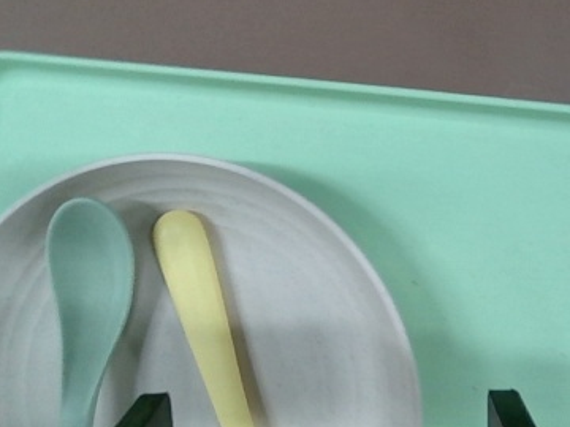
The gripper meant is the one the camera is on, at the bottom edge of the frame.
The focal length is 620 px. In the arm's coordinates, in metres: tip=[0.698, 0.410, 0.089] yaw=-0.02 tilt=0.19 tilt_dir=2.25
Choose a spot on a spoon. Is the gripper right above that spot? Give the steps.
Spoon: at (91, 258)
Where the gripper would land: (367, 342)
Offset right in the picture ~ -0.106 m
Offset up in the picture ~ 0.036 m
Picture right, in the arm's axes = (cos(yaw), sin(yaw)) = (cos(-0.02), sin(-0.02)) = (1.000, -0.020)
Picture up, in the arm's axes = (-sin(yaw), cos(yaw)) = (0.020, 1.000)
Move = offset right * picture right + offset up * picture up = -0.106 * (1.000, -0.020) + 0.036 * (0.020, 1.000) = (-0.105, 0.038) m
Target = tip + move = (0.698, 0.410) + (-0.105, 0.038) = (0.593, 0.448) m
Length of the move = sqrt((-0.105)**2 + 0.038**2) = 0.112 m
Lined up (within 0.02 m)? 0.112 >= 0.02, so no
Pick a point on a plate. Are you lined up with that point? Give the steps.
Plate: at (323, 342)
Where the gripper would land: (367, 342)
Offset right in the picture ~ -0.019 m
Offset up in the picture ~ 0.000 m
Picture right, in the arm's axes = (cos(yaw), sin(yaw)) = (cos(-0.02), sin(-0.02)) = (1.000, -0.020)
Picture up, in the arm's axes = (-sin(yaw), cos(yaw)) = (0.020, 1.000)
Move = offset right * picture right + offset up * picture up = -0.019 * (1.000, -0.020) + 0.000 * (0.020, 1.000) = (-0.019, 0.000) m
Target = tip + move = (0.698, 0.410) + (-0.019, 0.000) = (0.679, 0.410) m
Length of the move = sqrt((-0.019)**2 + 0.000**2) = 0.019 m
Lined up (within 0.02 m)? 0.019 < 0.02, so yes
